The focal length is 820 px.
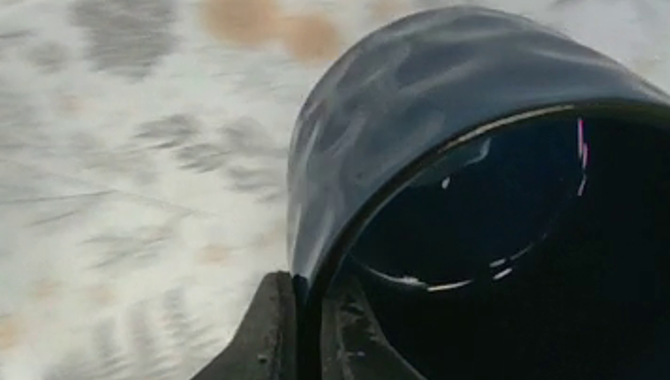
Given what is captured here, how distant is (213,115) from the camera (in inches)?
16.68

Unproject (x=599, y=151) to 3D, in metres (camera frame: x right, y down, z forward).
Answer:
(0.060, -0.009, 0.187)

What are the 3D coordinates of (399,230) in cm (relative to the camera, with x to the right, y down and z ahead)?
(1.6, 1.0, 19.8)

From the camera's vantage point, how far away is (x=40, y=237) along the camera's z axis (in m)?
0.412

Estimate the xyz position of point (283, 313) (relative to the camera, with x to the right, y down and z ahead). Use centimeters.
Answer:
(-0.7, 1.8, 11.7)

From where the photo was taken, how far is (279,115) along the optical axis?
16.76 inches

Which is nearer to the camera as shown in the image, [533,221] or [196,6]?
[533,221]

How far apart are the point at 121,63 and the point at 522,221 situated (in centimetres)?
28.5

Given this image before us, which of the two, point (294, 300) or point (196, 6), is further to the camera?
point (196, 6)

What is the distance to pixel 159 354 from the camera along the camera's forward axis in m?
0.410

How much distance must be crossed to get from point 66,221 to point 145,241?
0.138ft

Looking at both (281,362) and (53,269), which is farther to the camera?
(53,269)

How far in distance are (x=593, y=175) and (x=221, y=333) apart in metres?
0.263

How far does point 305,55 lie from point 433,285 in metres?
0.250

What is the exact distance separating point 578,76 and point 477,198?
7.1 cm

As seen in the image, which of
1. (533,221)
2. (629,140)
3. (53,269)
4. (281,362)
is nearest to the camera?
(281,362)

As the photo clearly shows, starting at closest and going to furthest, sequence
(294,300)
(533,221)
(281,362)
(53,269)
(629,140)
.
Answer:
(281,362) < (294,300) < (629,140) < (533,221) < (53,269)

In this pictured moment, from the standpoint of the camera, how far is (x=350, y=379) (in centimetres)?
9.2

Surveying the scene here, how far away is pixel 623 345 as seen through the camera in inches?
6.62

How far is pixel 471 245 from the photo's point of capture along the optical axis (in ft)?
0.656

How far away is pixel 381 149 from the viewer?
0.127m

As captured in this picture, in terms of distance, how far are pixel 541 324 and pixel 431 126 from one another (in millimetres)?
80

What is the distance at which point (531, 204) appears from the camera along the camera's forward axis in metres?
0.197
